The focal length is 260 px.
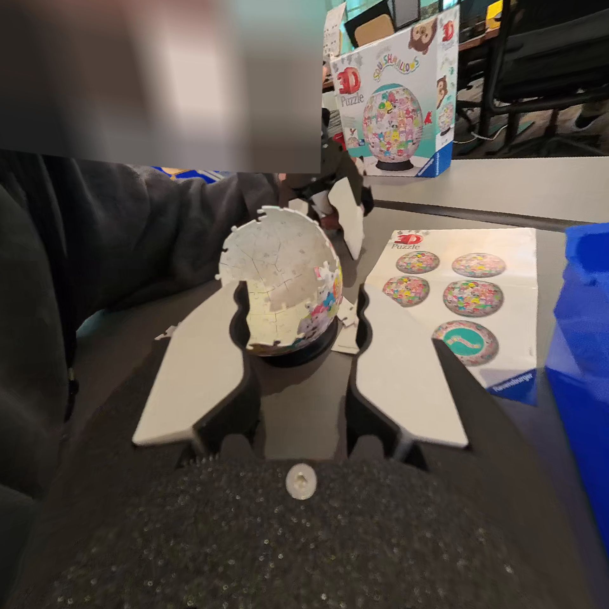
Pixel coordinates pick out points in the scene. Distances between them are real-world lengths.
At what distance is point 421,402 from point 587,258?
128 millimetres

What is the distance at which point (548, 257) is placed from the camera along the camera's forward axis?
0.794 feet

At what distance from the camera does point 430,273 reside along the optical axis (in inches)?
10.85

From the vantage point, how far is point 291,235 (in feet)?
0.78

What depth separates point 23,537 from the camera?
0.20 meters

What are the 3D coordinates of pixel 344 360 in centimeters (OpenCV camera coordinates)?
(3.6, 5.1, 23.2)

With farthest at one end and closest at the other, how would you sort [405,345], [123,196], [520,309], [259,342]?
1. [123,196]
2. [520,309]
3. [259,342]
4. [405,345]

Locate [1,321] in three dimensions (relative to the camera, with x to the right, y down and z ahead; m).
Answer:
(-0.242, 0.013, 0.204)

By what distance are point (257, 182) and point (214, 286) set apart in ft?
0.55

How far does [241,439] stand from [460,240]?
1.075 ft

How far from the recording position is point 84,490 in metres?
0.05

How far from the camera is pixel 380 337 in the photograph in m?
0.09

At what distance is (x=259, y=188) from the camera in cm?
37.5

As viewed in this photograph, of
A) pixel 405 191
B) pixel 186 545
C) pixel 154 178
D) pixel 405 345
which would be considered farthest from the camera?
pixel 405 191

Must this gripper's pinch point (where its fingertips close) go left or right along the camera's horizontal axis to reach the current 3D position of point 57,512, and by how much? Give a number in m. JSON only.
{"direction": "left", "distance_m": 0.045}

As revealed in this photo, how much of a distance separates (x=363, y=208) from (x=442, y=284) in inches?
5.21

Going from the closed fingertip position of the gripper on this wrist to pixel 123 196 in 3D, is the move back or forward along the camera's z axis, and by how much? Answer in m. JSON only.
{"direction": "forward", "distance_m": 0.185}

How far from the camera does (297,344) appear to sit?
0.20 m

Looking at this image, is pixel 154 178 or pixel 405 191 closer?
pixel 154 178

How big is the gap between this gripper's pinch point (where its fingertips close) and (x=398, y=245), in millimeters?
233

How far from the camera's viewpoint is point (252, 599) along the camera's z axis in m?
0.04

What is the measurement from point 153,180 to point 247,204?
0.13 m

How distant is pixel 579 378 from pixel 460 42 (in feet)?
7.92

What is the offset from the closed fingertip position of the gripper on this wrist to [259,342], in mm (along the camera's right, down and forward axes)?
(-33, 38, 46)

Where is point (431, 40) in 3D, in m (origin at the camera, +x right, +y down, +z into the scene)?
(0.161, -0.336, 0.324)

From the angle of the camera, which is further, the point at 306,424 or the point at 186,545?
the point at 306,424

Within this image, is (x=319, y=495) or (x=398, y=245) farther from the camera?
(x=398, y=245)
